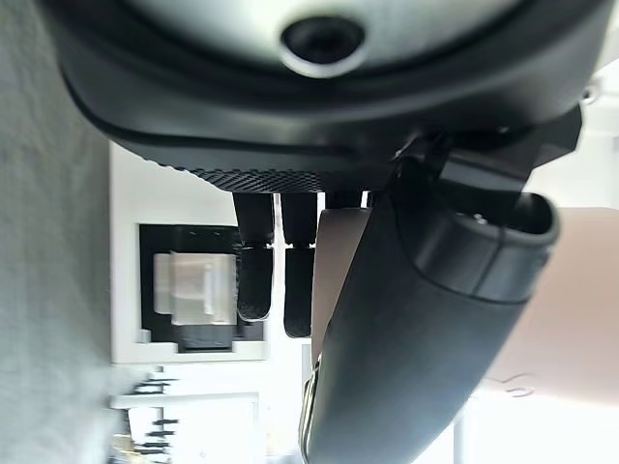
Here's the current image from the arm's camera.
In this image, the depth of pixel column 388, row 318 is roughly 75 millimetres.
Relative to the camera, pixel column 254, row 304 sits at a depth of 151 millimetres.
Out of pixel column 482, row 391 and pixel column 524, row 275, the one further from the camera is pixel column 482, row 391.
In this image, the depth of pixel column 350, row 316 is roughly 83 millimetres.
From the viewpoint of this photo, pixel column 441, row 255 is 64 millimetres away.
The distance between the lens and pixel column 134, row 147 is 66 millimetres.
